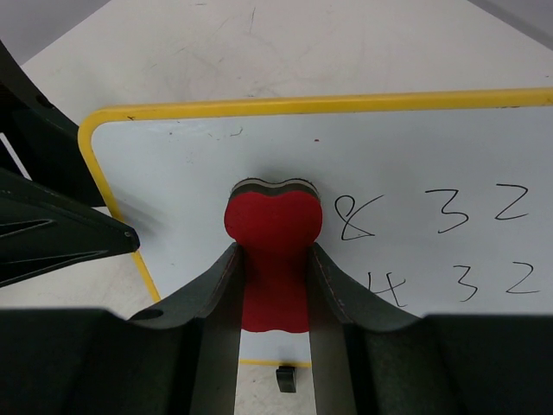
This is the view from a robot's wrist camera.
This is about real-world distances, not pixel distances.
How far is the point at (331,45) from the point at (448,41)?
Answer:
131 mm.
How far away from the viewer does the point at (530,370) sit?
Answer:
31 mm.
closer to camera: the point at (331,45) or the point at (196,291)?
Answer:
The point at (196,291).
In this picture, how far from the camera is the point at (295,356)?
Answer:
258 mm.
